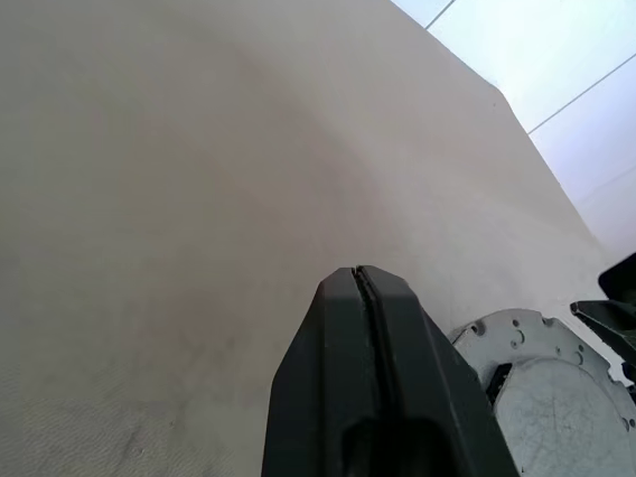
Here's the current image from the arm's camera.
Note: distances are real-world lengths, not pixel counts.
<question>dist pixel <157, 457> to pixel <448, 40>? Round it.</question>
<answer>0.74m</answer>
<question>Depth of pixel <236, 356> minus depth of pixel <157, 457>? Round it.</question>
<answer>0.04m</answer>
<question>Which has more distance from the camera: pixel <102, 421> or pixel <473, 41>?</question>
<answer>Pixel <473, 41></answer>
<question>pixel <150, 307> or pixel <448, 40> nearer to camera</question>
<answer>Pixel <150, 307></answer>
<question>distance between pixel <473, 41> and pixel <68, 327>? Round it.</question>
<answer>0.76m</answer>
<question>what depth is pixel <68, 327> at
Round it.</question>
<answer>0.14m</answer>
